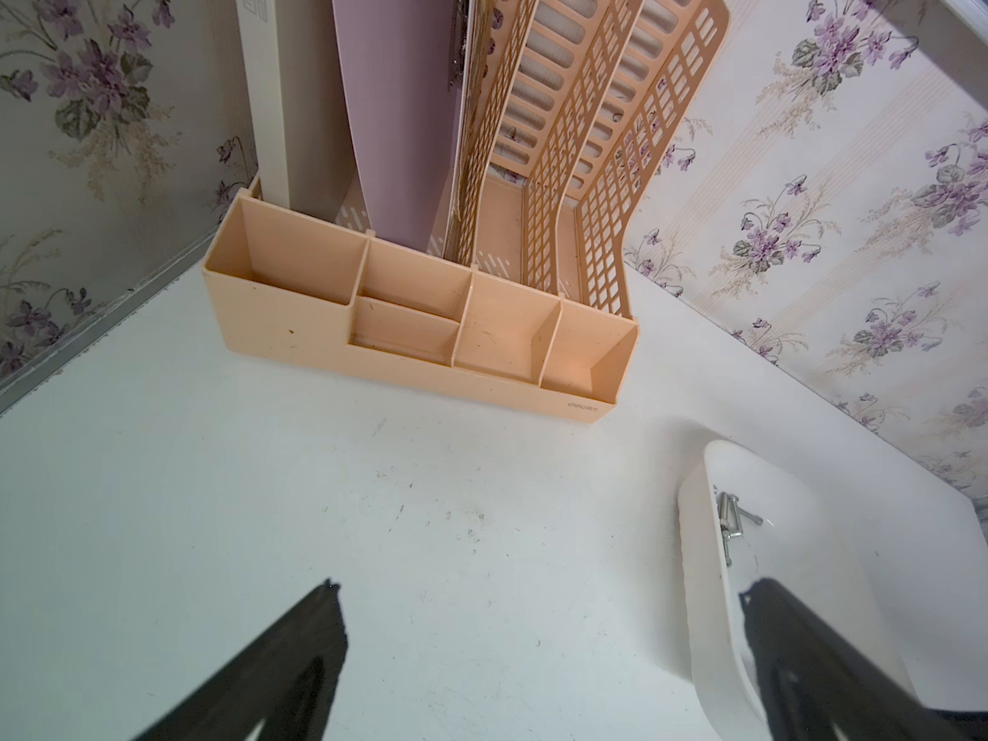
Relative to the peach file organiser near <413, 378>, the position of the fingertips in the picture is lower.
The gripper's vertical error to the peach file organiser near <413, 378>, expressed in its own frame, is 84 mm down.
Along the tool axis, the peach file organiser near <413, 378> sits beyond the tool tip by 254 mm.
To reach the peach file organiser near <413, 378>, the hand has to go left.
